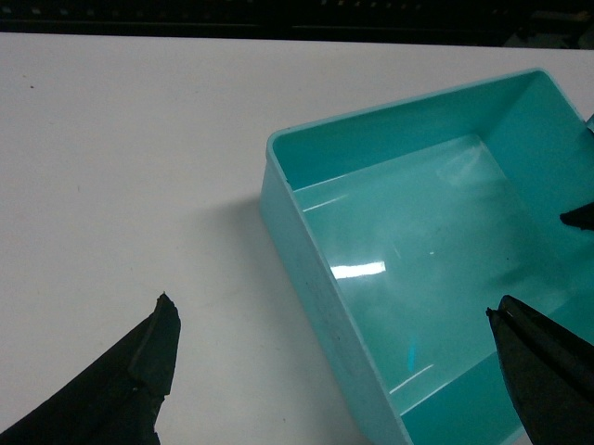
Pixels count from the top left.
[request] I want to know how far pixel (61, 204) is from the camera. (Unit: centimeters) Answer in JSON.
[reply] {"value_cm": 29.2}
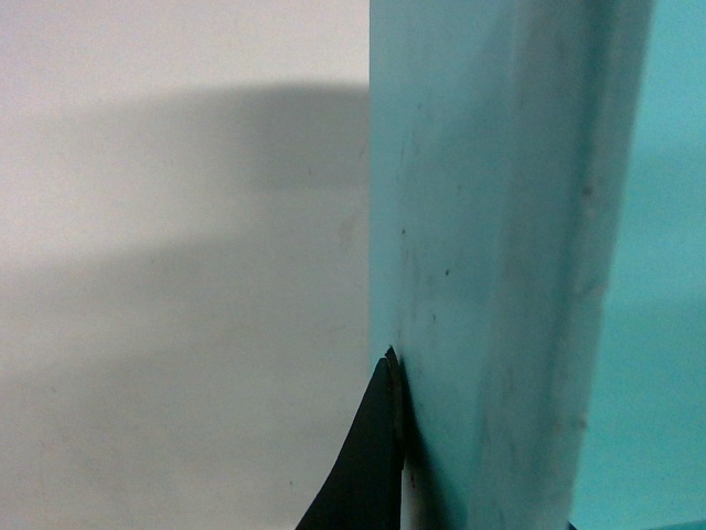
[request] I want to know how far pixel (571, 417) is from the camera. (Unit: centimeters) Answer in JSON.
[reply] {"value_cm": 5.2}
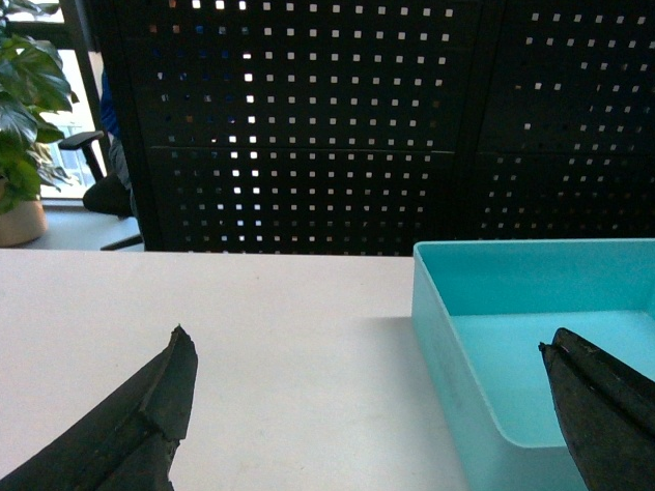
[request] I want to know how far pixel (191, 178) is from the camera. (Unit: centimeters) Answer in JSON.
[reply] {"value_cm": 80.9}
